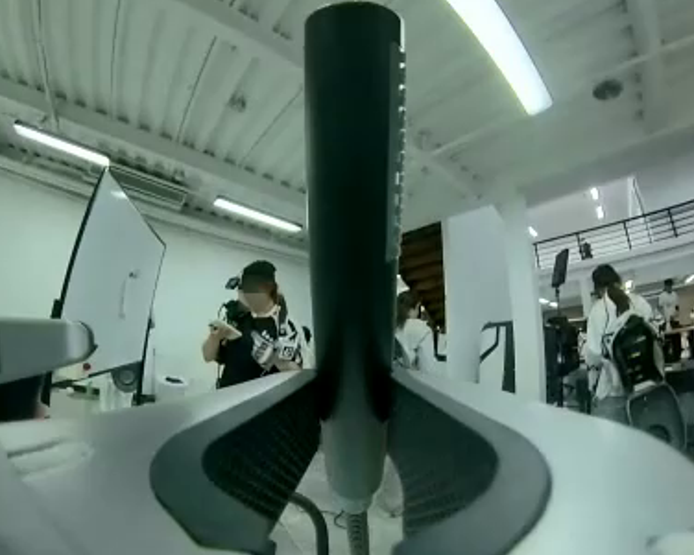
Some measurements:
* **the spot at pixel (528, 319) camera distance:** 218 cm
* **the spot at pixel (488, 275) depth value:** 321 cm
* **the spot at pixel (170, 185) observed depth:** 299 cm
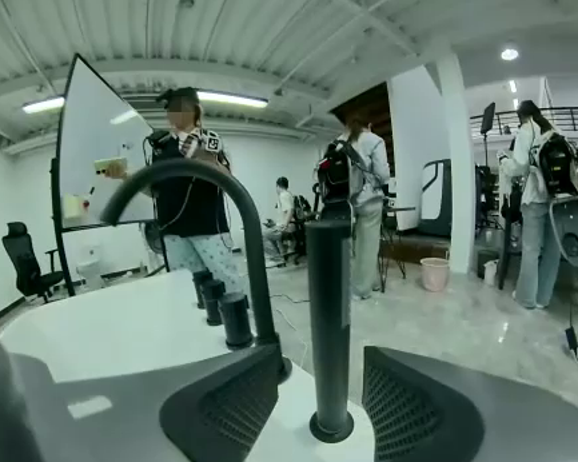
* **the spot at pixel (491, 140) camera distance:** 436 cm
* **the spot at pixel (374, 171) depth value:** 125 cm
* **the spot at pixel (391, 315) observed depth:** 121 cm
